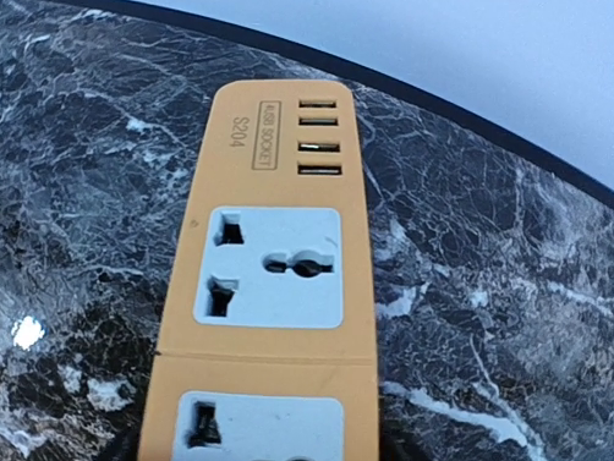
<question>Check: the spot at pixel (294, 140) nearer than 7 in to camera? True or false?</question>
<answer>true</answer>
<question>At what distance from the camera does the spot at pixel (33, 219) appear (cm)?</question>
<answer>approx. 14.0 cm</answer>
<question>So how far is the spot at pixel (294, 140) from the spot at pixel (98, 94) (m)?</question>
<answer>approx. 0.105 m</answer>
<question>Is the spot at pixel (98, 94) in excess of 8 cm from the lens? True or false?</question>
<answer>true</answer>
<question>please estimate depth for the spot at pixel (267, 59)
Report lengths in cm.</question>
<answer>approx. 19.4 cm</answer>
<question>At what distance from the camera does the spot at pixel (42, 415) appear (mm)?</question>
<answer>approx. 113 mm</answer>
